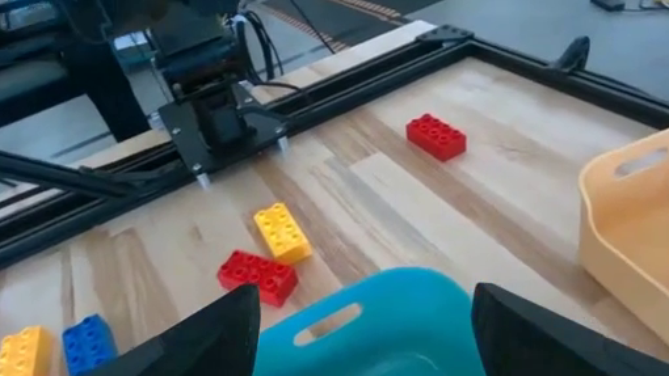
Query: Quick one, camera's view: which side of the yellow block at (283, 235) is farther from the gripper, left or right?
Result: left
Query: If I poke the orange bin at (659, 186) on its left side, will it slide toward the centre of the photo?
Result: no
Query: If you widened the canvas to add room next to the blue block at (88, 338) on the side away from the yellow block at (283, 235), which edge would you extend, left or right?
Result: left
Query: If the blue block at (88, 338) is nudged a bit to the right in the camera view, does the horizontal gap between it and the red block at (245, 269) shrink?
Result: yes
